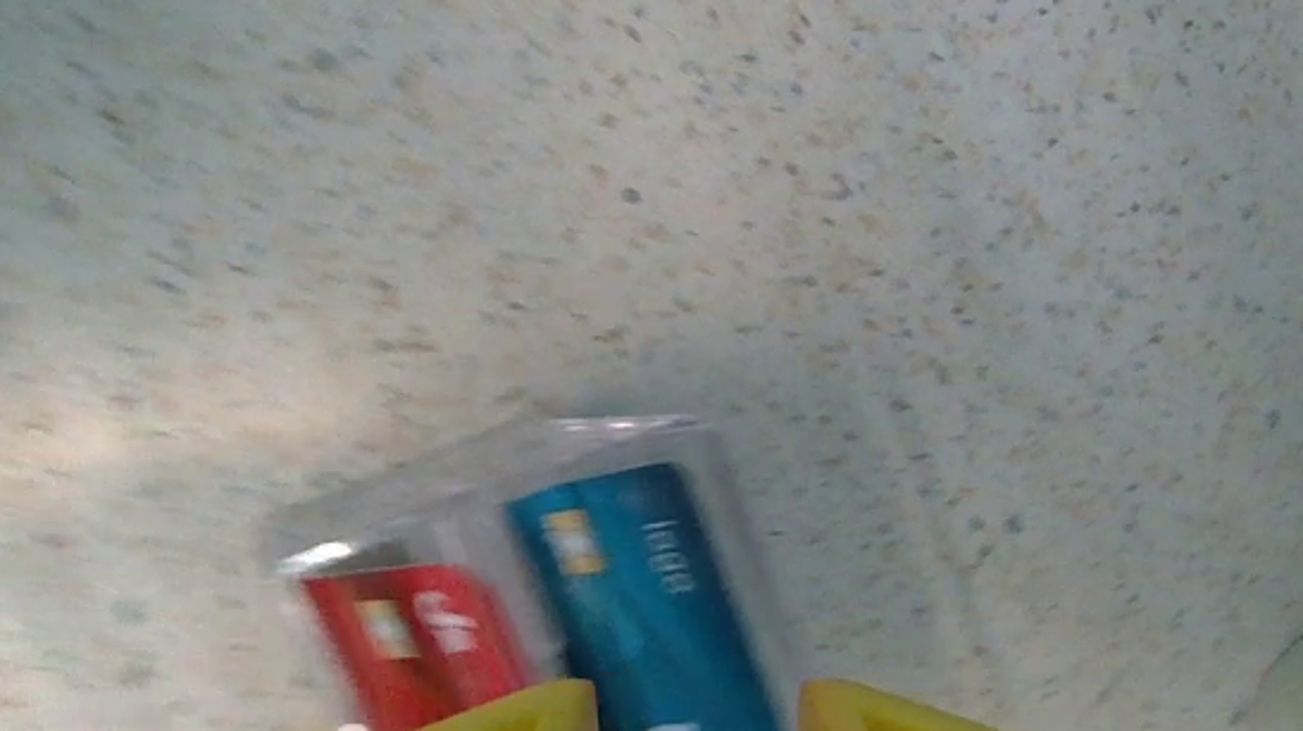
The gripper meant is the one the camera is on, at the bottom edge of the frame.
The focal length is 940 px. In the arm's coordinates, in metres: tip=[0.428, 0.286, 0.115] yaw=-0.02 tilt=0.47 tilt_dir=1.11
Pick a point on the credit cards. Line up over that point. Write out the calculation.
Credit cards: pixel (634, 601)
Where the gripper would land: (629, 599)
Offset right in the picture ≈ 0.001 m
Offset up in the picture ≈ -0.001 m
Picture right, in the arm's axes = (cos(yaw), sin(yaw)) = (cos(-0.02), sin(-0.02)) = (1.000, -0.020)
Picture up, in the arm's axes = (-sin(yaw), cos(yaw)) = (0.020, 1.000)
Move = offset right × picture right + offset up × picture up = 0.001 × (1.000, -0.020) + (-0.001) × (0.020, 1.000) = (0.001, -0.001) m
Goal = tip + move = (0.428, 0.286) + (0.001, -0.001) = (0.429, 0.285) m
Length of the move = √(0.001² + (-0.001)²) = 0.001 m
Lined up before moving (within 0.02 m)? 0.001 < 0.02, so yes
